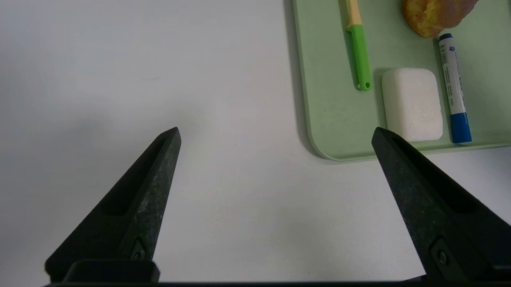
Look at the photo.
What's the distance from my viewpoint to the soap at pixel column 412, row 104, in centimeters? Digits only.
28.7
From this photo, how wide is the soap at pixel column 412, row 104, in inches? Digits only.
2.6
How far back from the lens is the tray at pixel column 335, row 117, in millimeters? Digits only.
288
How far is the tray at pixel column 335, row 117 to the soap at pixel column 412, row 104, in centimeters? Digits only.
8.8
